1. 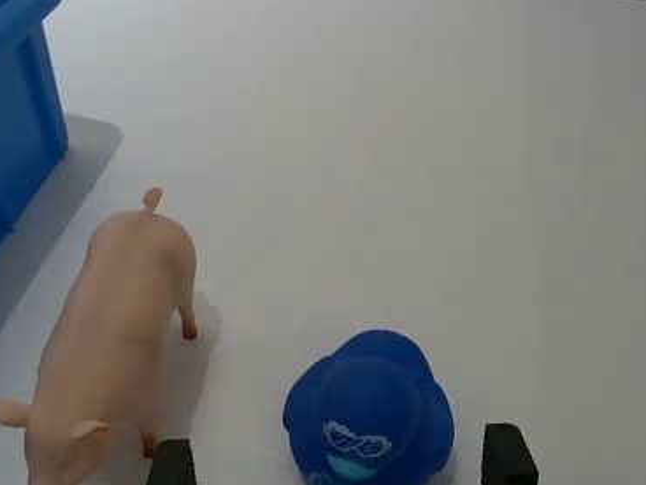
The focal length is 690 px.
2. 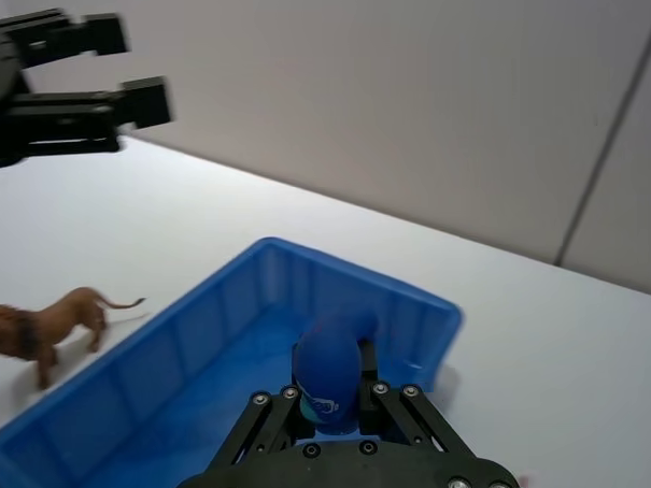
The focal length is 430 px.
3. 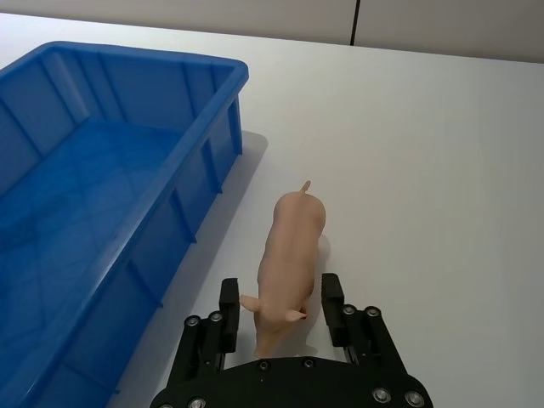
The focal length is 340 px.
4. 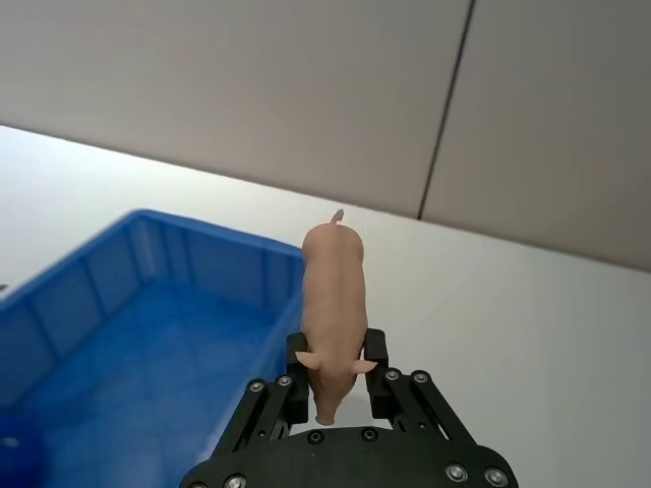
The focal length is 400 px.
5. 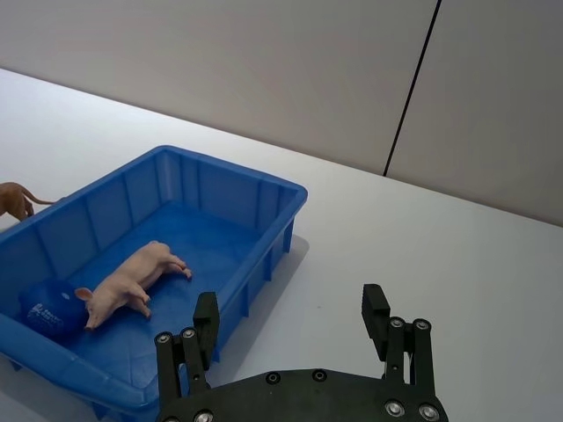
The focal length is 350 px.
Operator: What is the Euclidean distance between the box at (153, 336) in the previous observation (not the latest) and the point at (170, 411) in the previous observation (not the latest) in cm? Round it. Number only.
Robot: 7
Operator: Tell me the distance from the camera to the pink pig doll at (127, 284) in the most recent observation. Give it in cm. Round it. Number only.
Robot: 28
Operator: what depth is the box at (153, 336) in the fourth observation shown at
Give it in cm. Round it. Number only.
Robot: 32
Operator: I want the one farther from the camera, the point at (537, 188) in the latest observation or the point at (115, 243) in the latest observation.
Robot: point at (537, 188) in the latest observation
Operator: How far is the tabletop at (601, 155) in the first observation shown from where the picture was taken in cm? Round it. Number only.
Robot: 31
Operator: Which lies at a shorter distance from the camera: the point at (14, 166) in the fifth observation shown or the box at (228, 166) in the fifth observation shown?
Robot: box at (228, 166) in the fifth observation shown
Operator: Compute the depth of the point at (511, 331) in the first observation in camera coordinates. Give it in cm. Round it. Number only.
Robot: 24
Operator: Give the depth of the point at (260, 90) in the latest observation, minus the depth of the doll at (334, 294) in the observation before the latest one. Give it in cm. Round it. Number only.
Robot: 38
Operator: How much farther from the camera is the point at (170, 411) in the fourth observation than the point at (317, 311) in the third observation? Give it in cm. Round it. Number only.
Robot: 8
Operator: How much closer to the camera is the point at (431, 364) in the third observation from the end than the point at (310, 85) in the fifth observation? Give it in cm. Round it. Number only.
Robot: 34
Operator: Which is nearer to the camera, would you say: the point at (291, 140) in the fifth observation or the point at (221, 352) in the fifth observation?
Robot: point at (221, 352) in the fifth observation
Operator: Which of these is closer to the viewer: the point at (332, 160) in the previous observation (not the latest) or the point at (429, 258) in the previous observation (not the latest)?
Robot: point at (429, 258) in the previous observation (not the latest)
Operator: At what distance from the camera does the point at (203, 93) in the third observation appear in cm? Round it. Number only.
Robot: 26
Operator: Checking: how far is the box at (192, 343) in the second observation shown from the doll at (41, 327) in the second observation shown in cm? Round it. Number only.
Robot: 11
